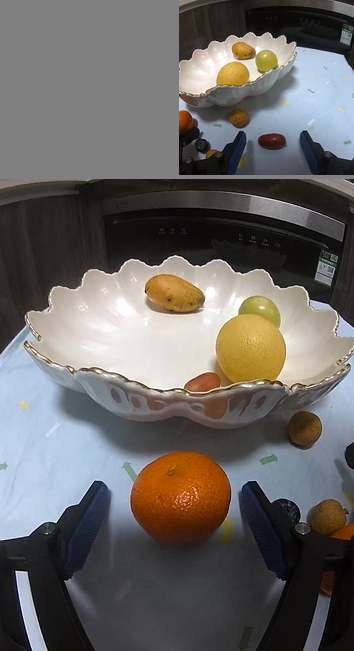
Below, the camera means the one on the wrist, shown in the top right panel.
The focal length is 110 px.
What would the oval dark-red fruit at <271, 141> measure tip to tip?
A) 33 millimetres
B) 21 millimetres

A

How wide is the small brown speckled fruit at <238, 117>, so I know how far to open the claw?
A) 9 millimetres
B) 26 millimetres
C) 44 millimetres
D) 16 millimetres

B

